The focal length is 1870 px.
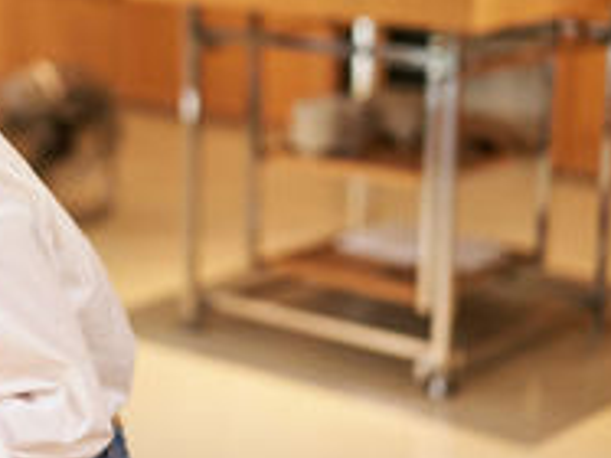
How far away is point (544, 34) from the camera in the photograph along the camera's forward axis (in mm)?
4308

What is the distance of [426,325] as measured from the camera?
456 cm

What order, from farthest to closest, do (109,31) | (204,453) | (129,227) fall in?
1. (109,31)
2. (129,227)
3. (204,453)

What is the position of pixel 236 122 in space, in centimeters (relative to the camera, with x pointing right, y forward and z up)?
(-26, 708, 40)

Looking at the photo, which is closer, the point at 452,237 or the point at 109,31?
the point at 452,237

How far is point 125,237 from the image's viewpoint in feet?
17.7

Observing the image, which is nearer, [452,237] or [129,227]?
[452,237]

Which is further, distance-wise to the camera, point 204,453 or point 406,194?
point 406,194

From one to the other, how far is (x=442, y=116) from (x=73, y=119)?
1.71 meters

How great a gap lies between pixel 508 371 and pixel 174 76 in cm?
329

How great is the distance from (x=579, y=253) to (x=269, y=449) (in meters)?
1.80

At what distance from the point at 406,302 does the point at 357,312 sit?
0.70ft

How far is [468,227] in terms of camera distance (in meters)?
5.50

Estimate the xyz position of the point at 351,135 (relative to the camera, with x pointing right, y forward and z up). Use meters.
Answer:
(0.10, 4.36, 0.22)

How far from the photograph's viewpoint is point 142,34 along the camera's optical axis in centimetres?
727

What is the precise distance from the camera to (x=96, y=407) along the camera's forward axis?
1.53 metres

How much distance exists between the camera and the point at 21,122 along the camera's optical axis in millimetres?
5242

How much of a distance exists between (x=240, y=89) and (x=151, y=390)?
126 inches

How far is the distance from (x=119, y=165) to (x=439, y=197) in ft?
8.43

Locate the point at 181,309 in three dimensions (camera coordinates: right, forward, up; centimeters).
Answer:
(-31, 464, -20)

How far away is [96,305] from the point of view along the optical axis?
1.61m

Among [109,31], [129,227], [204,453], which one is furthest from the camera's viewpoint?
[109,31]

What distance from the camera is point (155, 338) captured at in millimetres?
4396
